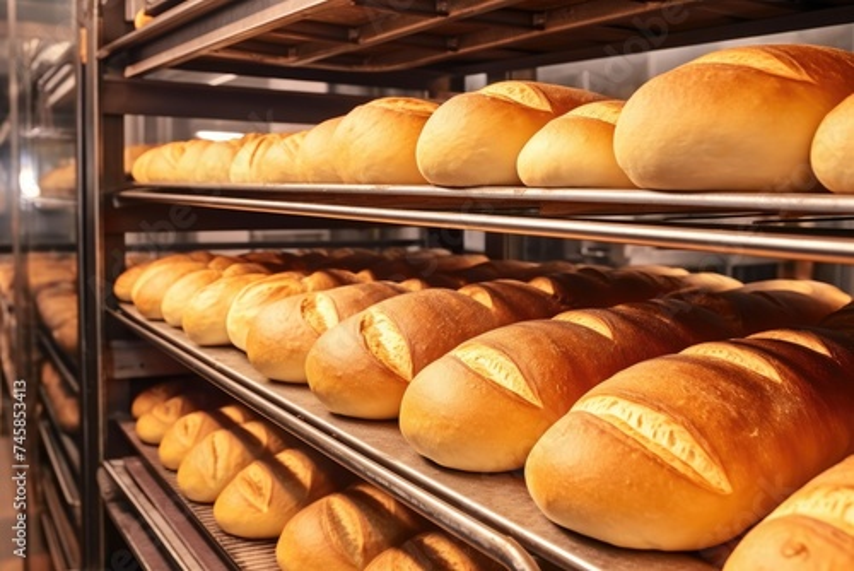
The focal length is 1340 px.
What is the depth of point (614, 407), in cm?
70.0
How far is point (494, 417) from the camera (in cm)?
76.6
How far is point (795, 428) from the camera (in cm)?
68.5
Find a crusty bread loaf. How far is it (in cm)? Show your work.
Location: (564, 366)
Edges: (400, 428), (837, 301)
Apparent size = sqrt((837 - 400)^2 + (428 - 301)^2) = 455 px
True size ≈ 27.0 cm
Depth = focal length * true size / apparent size = 1340 * 27.0 / 455 = 79.5 cm
